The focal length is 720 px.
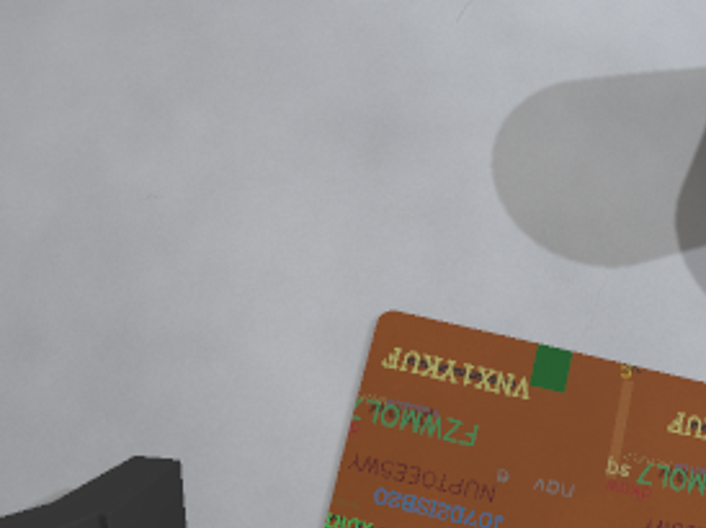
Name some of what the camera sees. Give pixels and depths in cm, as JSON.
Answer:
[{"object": "card", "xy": [547, 482], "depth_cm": 13.2}]

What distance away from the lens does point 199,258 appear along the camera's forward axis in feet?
0.52

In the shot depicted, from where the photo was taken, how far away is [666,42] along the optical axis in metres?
0.17

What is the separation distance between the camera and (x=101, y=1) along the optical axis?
0.629ft

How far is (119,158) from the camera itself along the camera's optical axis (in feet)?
0.56

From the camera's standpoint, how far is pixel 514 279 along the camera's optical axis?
0.15 meters

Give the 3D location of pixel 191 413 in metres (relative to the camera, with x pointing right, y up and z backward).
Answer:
(-0.034, -0.030, -0.146)

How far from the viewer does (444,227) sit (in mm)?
155

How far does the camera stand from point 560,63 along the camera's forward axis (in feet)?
0.55

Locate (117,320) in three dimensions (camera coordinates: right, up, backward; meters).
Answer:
(-0.053, -0.012, -0.156)

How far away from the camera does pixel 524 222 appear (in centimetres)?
15.3
